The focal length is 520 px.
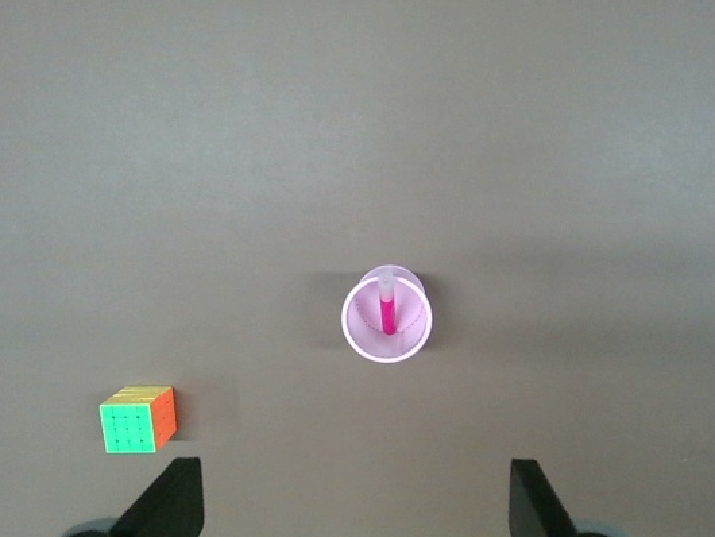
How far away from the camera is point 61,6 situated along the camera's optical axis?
605 millimetres

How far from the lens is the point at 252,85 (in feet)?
1.960

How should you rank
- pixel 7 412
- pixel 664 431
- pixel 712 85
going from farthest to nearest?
pixel 7 412 > pixel 664 431 > pixel 712 85

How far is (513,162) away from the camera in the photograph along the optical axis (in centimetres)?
58.1

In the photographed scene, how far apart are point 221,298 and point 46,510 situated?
15.18 inches

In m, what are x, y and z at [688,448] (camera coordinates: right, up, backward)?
(0.409, -0.222, -0.607)

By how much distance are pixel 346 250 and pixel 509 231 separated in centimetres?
18.9

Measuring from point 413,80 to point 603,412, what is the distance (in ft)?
1.479

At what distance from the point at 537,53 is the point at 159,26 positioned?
1.359ft

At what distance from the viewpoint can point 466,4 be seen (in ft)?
1.847

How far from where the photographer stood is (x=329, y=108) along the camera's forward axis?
59.3 cm

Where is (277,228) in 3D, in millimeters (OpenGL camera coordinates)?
(-92, 46, -618)

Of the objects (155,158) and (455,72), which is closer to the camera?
(455,72)

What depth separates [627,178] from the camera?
1.875 feet

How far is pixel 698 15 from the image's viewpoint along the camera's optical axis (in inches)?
21.32

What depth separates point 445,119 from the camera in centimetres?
58.2

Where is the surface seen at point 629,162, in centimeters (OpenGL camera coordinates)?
(30.4, 11.8, -56.9)

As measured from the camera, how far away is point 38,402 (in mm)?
678

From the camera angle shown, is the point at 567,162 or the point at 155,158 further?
the point at 155,158

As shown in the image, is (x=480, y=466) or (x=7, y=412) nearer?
(x=480, y=466)

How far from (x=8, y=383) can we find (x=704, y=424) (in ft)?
2.853

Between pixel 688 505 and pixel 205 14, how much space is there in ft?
2.689

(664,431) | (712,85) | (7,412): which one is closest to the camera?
(712,85)
